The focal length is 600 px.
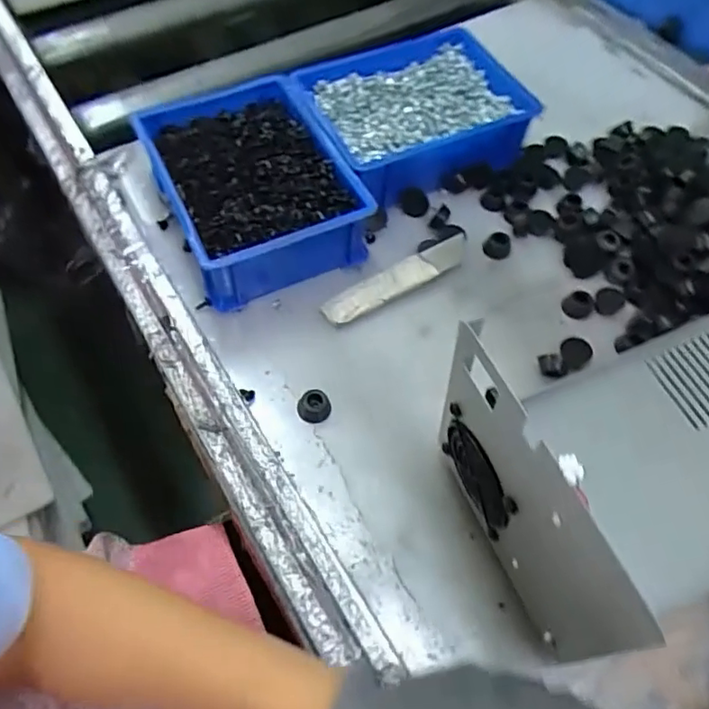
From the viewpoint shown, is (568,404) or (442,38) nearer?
(568,404)

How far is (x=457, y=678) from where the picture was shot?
1.033 feet

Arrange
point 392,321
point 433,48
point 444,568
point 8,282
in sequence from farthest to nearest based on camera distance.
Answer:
point 8,282, point 433,48, point 392,321, point 444,568

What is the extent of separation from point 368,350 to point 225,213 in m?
0.159

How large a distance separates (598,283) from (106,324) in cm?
115.9

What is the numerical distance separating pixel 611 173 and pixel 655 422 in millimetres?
266

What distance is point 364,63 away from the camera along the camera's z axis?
1.916ft

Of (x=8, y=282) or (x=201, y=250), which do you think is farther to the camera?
(x=8, y=282)

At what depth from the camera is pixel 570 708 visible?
0.301 metres

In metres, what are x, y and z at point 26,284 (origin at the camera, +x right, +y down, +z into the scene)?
(-0.726, -0.156, 1.315)

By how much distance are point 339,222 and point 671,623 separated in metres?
0.353

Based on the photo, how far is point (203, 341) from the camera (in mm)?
476

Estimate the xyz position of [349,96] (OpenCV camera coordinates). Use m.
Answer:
(-0.005, -0.243, 0.563)

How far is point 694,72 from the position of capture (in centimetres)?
71.3

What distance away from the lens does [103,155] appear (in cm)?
56.6

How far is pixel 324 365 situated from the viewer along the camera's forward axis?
47.6cm

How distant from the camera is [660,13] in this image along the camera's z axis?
2.386 feet

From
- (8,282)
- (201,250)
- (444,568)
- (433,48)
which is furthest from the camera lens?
(8,282)

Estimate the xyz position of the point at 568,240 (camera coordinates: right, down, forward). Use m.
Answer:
(0.190, -0.102, 0.534)

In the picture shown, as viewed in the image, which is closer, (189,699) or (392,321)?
(189,699)

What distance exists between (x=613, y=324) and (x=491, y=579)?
0.239m

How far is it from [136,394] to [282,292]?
1070mm

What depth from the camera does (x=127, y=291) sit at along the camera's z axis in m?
0.491
